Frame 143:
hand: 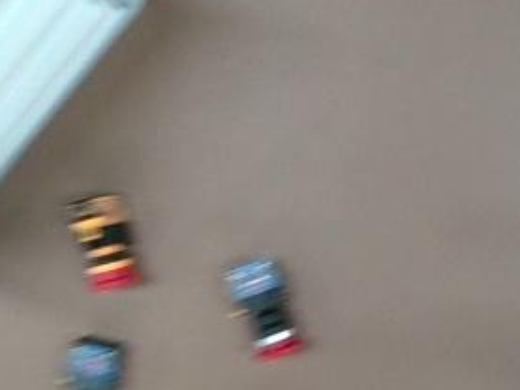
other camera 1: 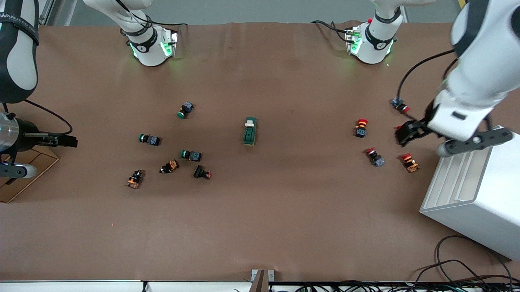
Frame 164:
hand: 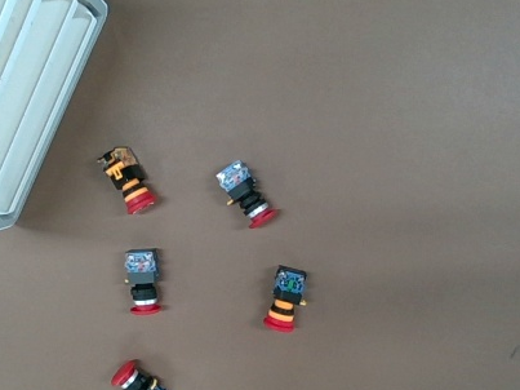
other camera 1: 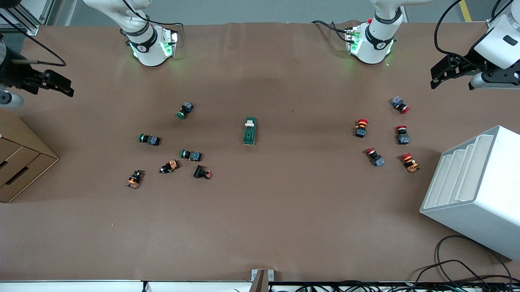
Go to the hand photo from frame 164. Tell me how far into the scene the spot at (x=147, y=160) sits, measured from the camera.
23.7 inches

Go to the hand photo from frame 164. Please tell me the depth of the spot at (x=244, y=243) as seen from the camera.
24.2 inches

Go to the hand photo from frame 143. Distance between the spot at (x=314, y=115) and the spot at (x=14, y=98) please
9.0 inches

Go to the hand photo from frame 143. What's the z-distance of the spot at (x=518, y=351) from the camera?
22.3 inches

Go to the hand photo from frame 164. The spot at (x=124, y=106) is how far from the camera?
23.5 inches

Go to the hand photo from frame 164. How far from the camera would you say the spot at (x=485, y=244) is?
24.6 inches

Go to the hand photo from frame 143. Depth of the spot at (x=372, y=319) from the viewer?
23.0 inches

